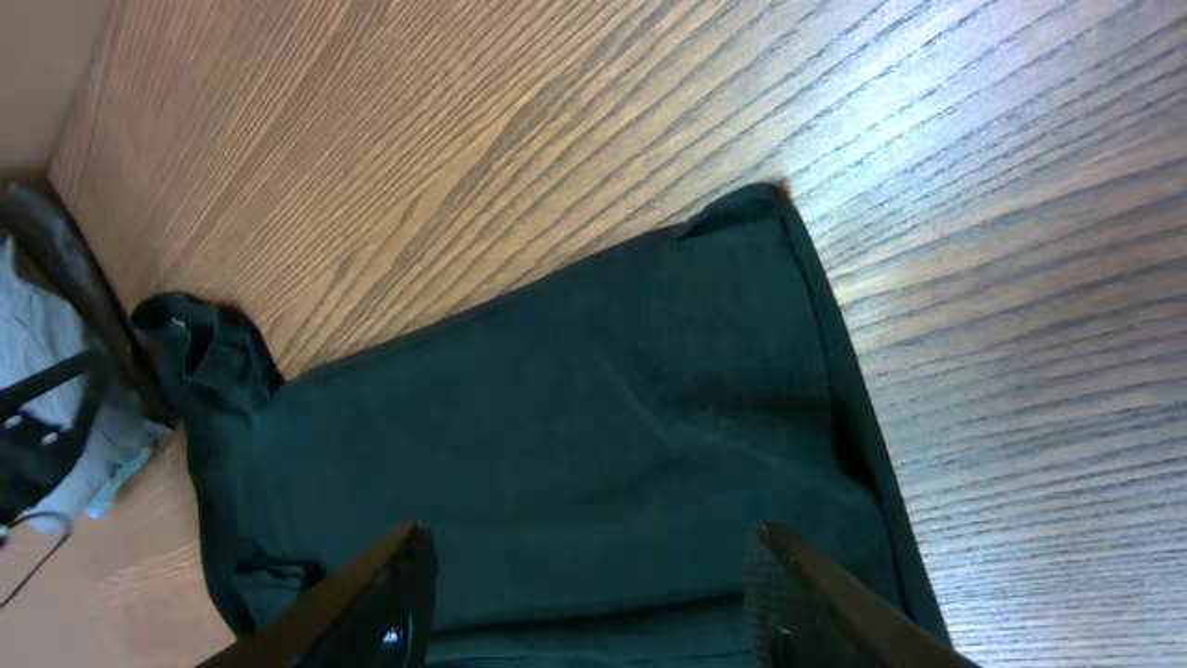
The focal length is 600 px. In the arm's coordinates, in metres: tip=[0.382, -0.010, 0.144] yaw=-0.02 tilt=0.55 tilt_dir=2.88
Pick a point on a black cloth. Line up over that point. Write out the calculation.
Black cloth: pixel (620, 416)
Where the gripper would land: (804, 322)
Error right in the image: about -0.077 m
Error up in the image: about -0.058 m
Image right, in the arm's axes = (cos(yaw), sin(yaw)) = (cos(-0.02), sin(-0.02)) = (1.000, -0.020)
Image up, in the arm's axes = (-sin(yaw), cos(yaw)) = (0.020, 1.000)
Move = error right * image right + error up * image up = -0.077 * (1.000, -0.020) + (-0.058) * (0.020, 1.000) = (-0.078, -0.056) m
Target = tip + move = (0.382, -0.010) + (-0.078, -0.056) = (0.304, -0.066) m
Length of the move = sqrt((-0.078)^2 + (-0.056)^2) = 0.096 m
Lined up before moving (within 0.02 m)? 0.096 >= 0.02, so no
